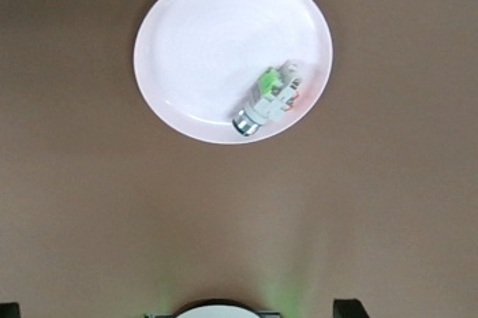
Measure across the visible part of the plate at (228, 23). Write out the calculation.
Real size ≈ 18.4 cm
Opposite edges: (134, 55), (331, 55)
Size in the image = 331 − 134 = 197 px
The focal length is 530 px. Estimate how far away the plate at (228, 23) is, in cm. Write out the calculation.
Depth = focal length × real size / size in the image = 530 × 18.4 / 197 = 49.5 cm
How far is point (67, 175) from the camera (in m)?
0.591
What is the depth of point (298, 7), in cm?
47.4
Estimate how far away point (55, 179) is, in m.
0.593
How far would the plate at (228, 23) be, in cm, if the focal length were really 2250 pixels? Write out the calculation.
Depth = focal length × real size / size in the image = 2250 × 18.4 / 197 = 210.2 cm
